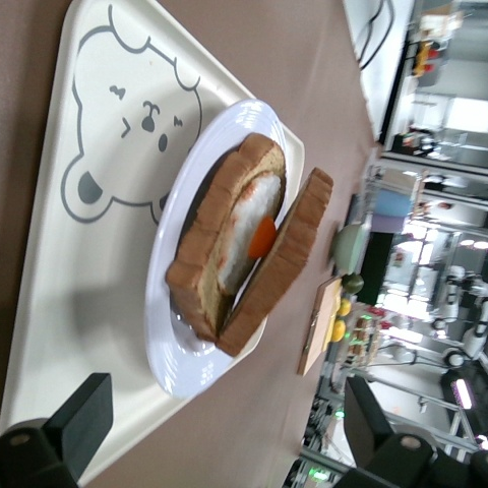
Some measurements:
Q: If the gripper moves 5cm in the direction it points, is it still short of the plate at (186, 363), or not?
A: Yes
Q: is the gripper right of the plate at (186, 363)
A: Yes
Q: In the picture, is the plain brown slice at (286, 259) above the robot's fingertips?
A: Yes
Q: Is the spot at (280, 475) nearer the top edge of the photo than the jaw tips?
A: No
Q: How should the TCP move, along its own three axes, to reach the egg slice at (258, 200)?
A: Right 1.3cm / up 8.5cm / forward 11.0cm
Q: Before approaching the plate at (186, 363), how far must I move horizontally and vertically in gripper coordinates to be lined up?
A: Left 3.7cm / down 2.8cm
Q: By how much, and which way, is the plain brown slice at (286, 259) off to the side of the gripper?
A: Right 3.0cm
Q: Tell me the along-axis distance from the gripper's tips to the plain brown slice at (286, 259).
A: Roughly 8.1cm
